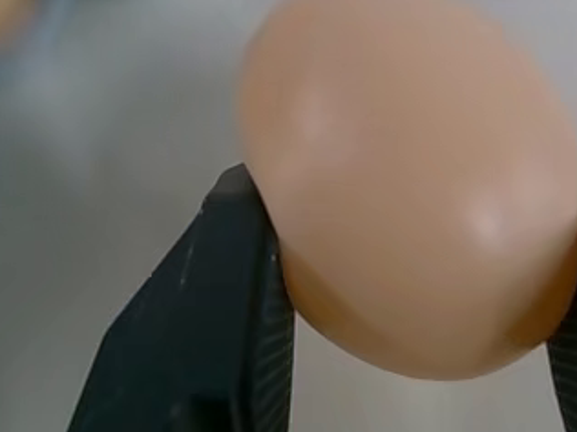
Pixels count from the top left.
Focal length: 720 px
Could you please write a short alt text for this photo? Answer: Close-up of a brown egg between black gripper fingers
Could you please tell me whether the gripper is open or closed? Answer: The gripper is partly open, with its fingers on either side of an egg.
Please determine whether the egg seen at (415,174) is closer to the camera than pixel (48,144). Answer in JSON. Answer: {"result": true}
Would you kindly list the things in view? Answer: A brown egg, black gripper fingers, a pale grey surface
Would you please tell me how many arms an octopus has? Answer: Eight arms
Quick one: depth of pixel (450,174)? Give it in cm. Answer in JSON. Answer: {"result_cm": 7}
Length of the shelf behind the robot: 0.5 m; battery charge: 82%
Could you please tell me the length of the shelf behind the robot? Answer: 0.5 m
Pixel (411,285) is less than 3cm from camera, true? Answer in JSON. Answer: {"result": false}
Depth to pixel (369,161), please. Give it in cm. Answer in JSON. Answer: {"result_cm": 7}
